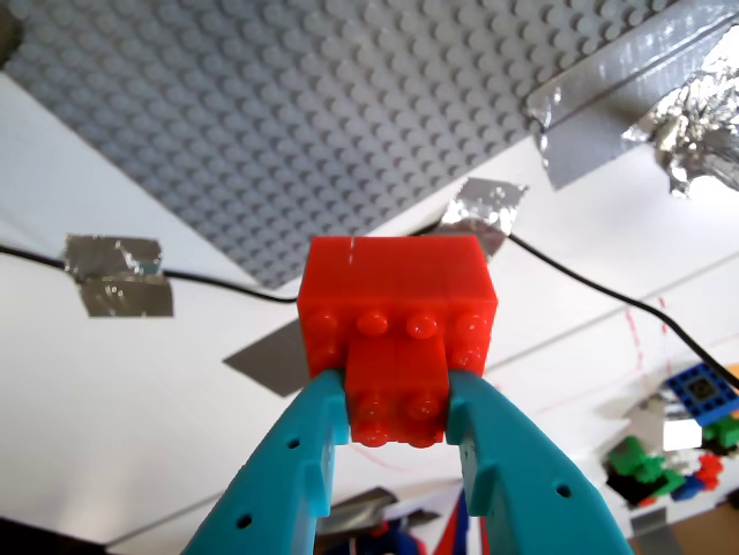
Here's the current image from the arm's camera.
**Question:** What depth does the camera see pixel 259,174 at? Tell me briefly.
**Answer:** About 0.159m from the camera.

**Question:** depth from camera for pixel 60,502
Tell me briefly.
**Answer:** Estimated at 0.313m.

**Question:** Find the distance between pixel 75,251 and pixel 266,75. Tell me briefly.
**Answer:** Around 0.108m.

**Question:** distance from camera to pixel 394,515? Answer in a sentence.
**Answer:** It's 0.396m away.

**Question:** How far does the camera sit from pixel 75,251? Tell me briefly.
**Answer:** Looks like 0.178m.

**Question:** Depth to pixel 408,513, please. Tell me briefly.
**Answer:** 0.398m or so.

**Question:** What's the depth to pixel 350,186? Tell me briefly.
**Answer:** 0.167m.

